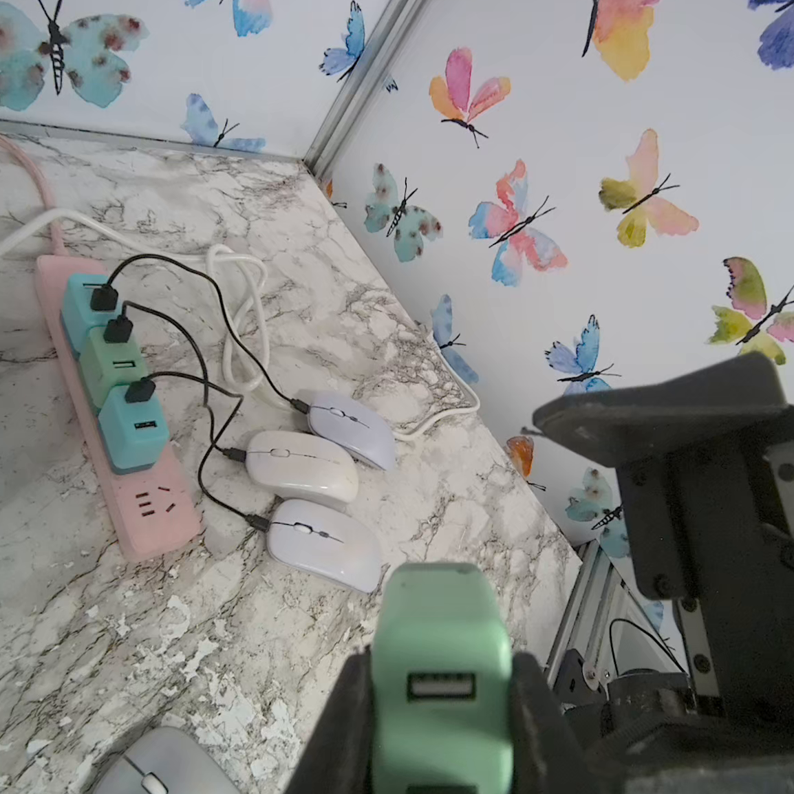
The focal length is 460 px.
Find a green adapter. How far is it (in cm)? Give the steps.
Location: (442, 653)
Endpoints: (373, 689), (508, 688)
Size in the image = √((508 − 373)² + (689 − 688)²) = 135 px
Actual size ≈ 2.1 cm
Distance from the camera = focal length × actual size ÷ size in the image = 460 × 2.1 ÷ 135 = 7.2 cm
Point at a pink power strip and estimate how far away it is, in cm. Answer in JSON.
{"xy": [148, 498], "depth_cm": 31.6}
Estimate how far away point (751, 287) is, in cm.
54.4
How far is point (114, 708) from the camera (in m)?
0.28
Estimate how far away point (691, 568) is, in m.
0.15
